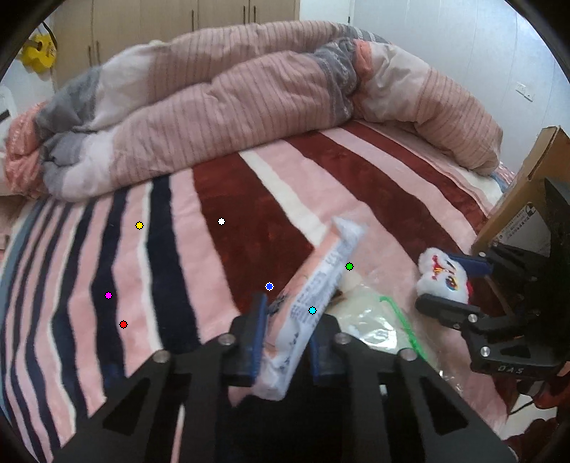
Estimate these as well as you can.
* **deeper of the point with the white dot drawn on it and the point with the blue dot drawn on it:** The point with the white dot drawn on it
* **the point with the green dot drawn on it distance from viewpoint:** 7 in
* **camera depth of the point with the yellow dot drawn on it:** 8 in
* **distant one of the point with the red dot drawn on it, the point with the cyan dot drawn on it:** The point with the red dot drawn on it
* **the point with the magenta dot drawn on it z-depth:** 6 in
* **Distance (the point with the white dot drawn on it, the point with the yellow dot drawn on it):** 4 in
